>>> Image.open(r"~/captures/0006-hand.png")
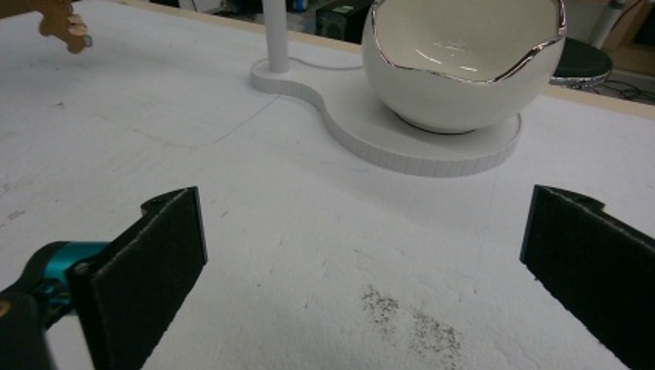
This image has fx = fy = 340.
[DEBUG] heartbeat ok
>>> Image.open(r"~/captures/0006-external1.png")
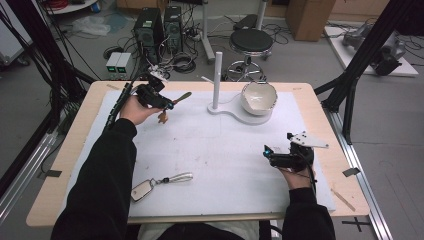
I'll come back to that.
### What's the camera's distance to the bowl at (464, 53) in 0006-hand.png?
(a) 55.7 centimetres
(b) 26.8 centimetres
(b)

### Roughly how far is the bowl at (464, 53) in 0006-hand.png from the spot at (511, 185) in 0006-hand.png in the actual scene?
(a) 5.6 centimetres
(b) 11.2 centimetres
(b)

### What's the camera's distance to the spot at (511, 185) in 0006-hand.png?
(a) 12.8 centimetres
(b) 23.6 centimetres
(b)

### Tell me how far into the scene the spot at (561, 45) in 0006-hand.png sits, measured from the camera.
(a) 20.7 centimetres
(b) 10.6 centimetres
(a)

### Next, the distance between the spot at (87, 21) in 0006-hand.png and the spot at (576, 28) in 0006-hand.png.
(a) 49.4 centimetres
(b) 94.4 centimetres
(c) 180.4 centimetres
(c)

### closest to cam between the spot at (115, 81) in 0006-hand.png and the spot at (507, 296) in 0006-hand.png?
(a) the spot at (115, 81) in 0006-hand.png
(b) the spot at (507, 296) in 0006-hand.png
(b)

